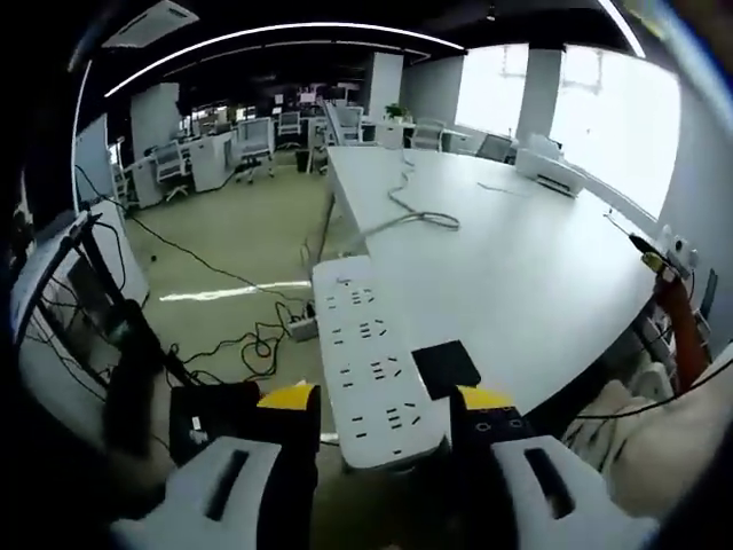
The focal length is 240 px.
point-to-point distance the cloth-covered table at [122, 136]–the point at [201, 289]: not in the image
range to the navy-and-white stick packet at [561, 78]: no navy-and-white stick packet in this image
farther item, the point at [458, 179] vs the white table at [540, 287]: the point at [458, 179]
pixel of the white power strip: [369, 358]
